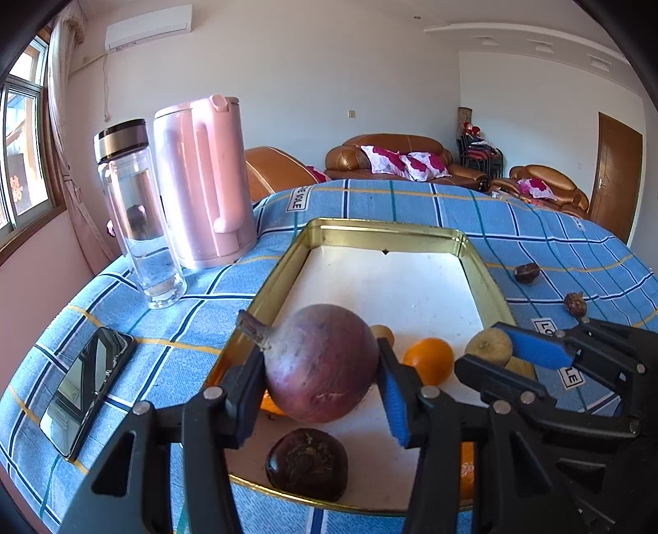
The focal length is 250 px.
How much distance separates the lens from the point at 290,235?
0.374 metres

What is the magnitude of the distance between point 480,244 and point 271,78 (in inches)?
98.72

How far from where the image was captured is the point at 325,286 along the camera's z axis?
0.862 feet

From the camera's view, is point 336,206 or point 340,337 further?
point 336,206

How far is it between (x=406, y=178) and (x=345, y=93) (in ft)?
4.073

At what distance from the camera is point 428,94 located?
8.955ft

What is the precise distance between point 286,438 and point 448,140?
4521 millimetres

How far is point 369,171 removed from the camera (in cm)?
224.1

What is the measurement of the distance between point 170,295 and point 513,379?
32.5 cm

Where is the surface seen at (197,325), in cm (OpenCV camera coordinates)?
(-12.5, 4.5, 22.7)

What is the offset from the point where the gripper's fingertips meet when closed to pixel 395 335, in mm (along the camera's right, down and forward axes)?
(62, 12, 74)

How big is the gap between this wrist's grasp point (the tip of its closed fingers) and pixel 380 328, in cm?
6.9

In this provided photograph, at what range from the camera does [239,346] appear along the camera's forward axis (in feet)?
0.518

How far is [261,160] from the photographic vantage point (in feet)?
3.924

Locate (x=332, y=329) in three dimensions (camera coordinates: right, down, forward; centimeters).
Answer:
(0.4, 1.8, 9.0)

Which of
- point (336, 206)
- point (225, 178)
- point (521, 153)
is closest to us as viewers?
point (225, 178)

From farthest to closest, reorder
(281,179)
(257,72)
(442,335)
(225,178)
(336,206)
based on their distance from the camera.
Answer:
(257,72)
(281,179)
(336,206)
(225,178)
(442,335)

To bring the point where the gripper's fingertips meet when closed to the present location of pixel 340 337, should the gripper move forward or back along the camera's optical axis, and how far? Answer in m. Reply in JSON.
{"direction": "back", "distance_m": 0.042}

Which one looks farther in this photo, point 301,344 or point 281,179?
point 281,179

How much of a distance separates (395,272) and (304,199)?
20.4 cm

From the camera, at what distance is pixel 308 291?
258 millimetres

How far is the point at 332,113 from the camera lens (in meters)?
2.306

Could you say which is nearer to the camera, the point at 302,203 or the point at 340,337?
the point at 340,337

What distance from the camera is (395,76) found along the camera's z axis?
2.375 m

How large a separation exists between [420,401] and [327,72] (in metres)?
2.992

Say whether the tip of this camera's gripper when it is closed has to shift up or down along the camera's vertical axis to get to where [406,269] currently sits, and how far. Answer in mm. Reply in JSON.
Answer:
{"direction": "up", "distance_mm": 48}

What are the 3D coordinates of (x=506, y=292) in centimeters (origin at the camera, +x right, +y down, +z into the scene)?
(22.3, 1.4, 24.4)
